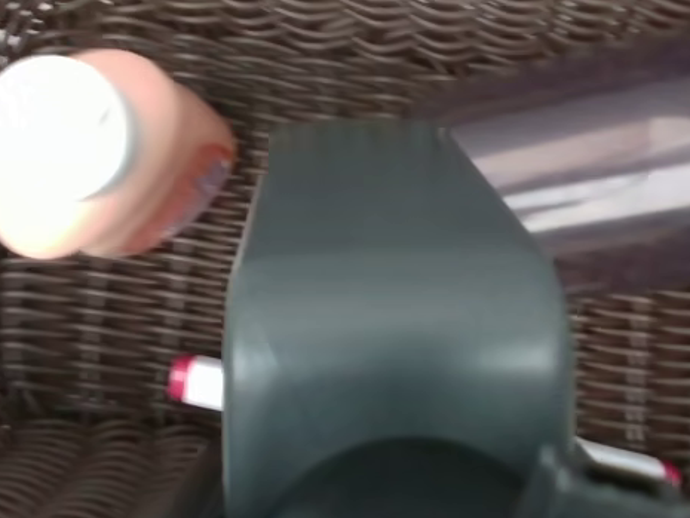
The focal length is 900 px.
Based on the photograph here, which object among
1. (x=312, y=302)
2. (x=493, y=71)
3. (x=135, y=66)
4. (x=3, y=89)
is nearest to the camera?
(x=312, y=302)

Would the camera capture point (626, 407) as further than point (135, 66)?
Yes

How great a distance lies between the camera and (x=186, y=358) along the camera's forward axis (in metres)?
0.28

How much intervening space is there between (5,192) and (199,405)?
0.360ft

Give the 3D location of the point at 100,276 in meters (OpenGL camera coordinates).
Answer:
(-0.077, -0.006, -0.285)

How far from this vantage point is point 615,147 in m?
0.24

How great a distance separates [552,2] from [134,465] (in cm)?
18.1

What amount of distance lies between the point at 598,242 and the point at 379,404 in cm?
17.3

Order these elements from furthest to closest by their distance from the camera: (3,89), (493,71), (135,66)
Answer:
1. (493,71)
2. (135,66)
3. (3,89)

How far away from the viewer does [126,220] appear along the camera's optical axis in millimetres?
213

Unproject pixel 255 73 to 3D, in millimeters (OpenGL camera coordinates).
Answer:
(-28, 59, -285)

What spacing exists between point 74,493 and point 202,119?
10.5 cm

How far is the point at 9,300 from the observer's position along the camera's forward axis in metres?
0.28

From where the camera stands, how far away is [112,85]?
185 millimetres

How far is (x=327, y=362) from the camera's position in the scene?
87 mm

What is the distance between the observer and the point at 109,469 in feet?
0.86

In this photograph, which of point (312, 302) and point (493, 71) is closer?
point (312, 302)

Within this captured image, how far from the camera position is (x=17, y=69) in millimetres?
183

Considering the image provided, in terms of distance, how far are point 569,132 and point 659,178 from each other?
0.03 m

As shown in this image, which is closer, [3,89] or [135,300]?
[3,89]

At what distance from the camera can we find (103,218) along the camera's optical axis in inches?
7.92

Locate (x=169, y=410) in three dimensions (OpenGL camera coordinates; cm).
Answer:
(-5.5, -4.8, -28.7)

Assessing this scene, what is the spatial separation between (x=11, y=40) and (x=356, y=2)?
109 mm
